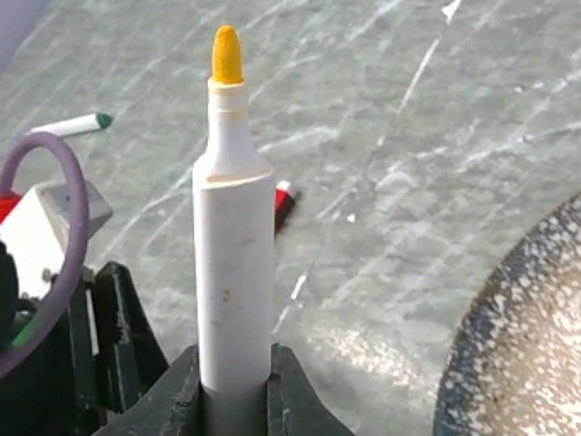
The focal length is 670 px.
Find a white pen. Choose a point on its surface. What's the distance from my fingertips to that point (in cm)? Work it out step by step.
Where the fingertips would meet: pixel (237, 364), depth: about 14.9 cm
White pen: pixel (229, 268), depth: about 10.8 cm
Ahead = object depth - fingertip depth = 10.8 - 14.9 = -4.1 cm
Right of the fingertips: about 0.0 cm
Down from the fingertips: about -2.0 cm
Straight-line distance = sqrt(ahead^2 + right^2 + down^2) = sqrt((-4.1)^2 + 0.0^2 + (-2.0)^2) = 4.6 cm
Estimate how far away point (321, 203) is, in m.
0.425
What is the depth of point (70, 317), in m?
0.287
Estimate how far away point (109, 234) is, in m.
0.521
